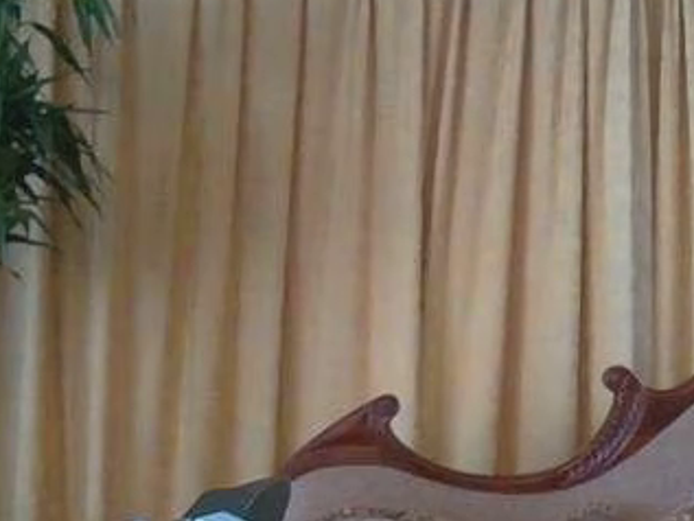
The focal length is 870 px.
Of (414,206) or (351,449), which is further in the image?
(414,206)

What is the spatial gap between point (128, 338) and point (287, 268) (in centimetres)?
50.5

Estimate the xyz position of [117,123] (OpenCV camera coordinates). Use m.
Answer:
(-0.669, -0.402, 2.661)

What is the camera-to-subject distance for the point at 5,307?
2.592 m

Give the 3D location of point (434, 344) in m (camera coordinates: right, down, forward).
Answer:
(0.266, 0.253, 2.579)

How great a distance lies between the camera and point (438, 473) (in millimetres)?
1989

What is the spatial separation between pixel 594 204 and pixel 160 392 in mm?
1406

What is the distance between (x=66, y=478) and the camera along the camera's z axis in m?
2.575

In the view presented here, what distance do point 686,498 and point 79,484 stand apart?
167.4 centimetres

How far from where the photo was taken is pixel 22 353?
259.7cm

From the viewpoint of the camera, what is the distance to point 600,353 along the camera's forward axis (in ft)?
8.219

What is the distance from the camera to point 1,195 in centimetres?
189.7

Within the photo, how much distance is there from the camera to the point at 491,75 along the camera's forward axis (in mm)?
2633

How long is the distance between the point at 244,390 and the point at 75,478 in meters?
0.533

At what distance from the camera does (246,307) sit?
8.548ft

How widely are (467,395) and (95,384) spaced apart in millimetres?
1078

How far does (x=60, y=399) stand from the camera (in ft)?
8.549

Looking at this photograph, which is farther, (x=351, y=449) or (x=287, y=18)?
(x=287, y=18)

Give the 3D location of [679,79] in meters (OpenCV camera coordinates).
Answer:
(1.037, -0.566, 2.607)

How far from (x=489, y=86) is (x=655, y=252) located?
722mm
